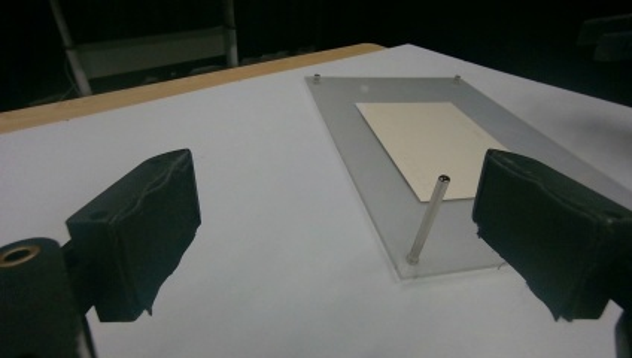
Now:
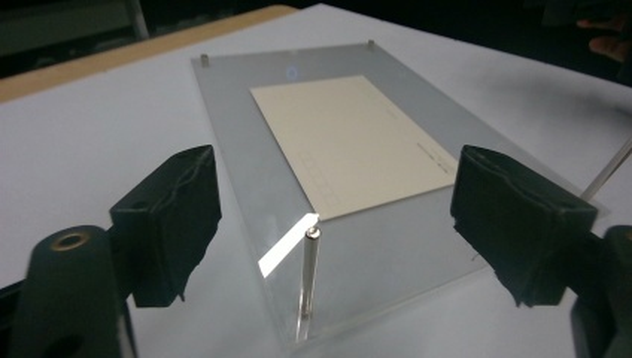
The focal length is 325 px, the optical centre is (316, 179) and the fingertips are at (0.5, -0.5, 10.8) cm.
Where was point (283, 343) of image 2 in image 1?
[395, 278]
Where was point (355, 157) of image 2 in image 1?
[447, 161]
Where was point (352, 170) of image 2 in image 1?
[445, 170]
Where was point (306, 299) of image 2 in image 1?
[417, 248]
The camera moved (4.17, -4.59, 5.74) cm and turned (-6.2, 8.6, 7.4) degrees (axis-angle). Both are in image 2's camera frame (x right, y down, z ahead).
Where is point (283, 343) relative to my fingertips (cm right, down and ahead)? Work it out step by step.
Same point in image 1: (395, 278)
Lens distortion: small
Corrected for the turn = (395, 278) rotated by (6.2, -8.6, -7.4) degrees = (353, 231)
Disparity in y = 231 - 343 = -112 px
Pixels from centre = 231 - 179 = 52 px
Depth = (focal length · move down - pixels from centre · move ahead) / disparity = (325 · (-4.59) - 52 · 5.74) / (-112) = (-1491.75 - 298.48) / (-112) = -1790.23 / (-112) = 16.0 cm
Right of the camera = (x - centre x) · depth / focal length = (283 - 316) · 16.0 / 325 = -1.6 cm
Down from the camera = (y - centre y) · depth / focal length = (343 - 179) · 16.0 / 325 = 8.1 cm
From the fingertips = (right, down, depth) - fingertips = (-1.6, 8.1, 16.0) - (0.5, -0.5, 10.8) = (-2.1, 8.6, 5.2) cm
Between the fingers? no
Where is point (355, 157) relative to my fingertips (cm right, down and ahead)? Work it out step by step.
Same point in image 1: (447, 161)
Lens distortion: small
Corrected for the turn = (447, 161) rotated by (6.2, -8.6, -7.4) degrees = (389, 114)
Disparity in y = 114 - 157 = -43 px
Pixels from centre = 114 - 179 = -65 px
Depth = (focal length · move down - pixels from centre · move ahead) / disparity = (325 · (-4.59) - (-65) · 5.74) / (-43) = (-1491.75 - (-373.1)) / (-43) = -1118.65 / (-43) = 26.0 cm
Right of the camera = (x - centre x) · depth / focal length = (355 - 316) · 26.0 / 325 = 3.1 cm
Down from the camera = (y - centre y) · depth / focal length = (157 - 179) · 26.0 / 325 = -1.8 cm
From the fingertips = (right, down, depth) - fingertips = (3.1, -1.8, 26.0) - (0.5, -0.5, 10.8) = (2.6, -1.3, 15.2) cm
Between the fingers? no
